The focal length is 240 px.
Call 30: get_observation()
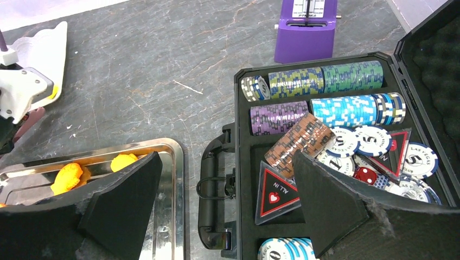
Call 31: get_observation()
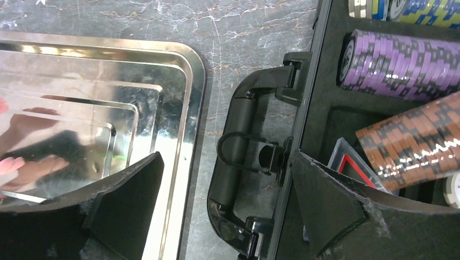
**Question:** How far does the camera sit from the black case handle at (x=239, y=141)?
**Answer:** approx. 19.0 centimeters

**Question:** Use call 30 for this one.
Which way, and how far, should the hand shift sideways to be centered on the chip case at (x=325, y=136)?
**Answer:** right: 9.8 centimeters

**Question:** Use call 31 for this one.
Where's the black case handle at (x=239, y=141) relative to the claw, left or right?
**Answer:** right

